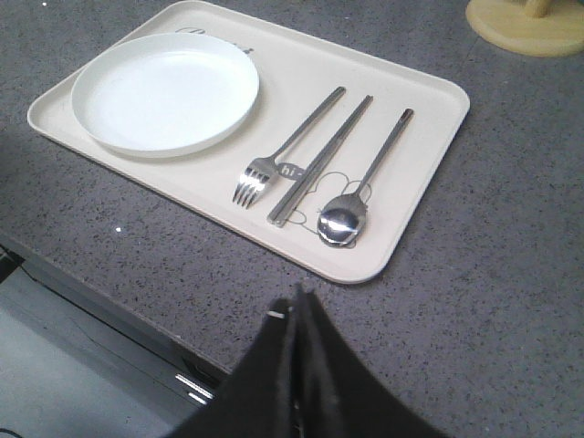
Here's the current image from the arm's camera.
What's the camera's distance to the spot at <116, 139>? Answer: 43.2 centimeters
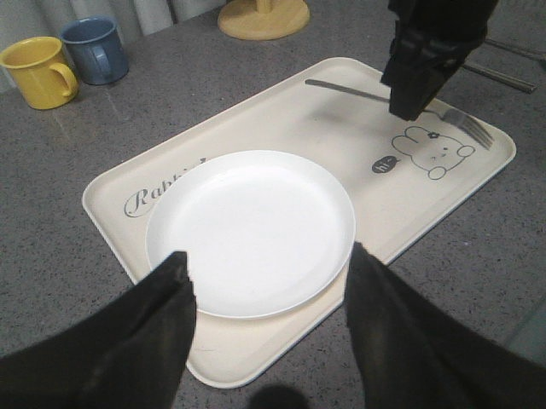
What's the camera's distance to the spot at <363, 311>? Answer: 10.5 centimeters
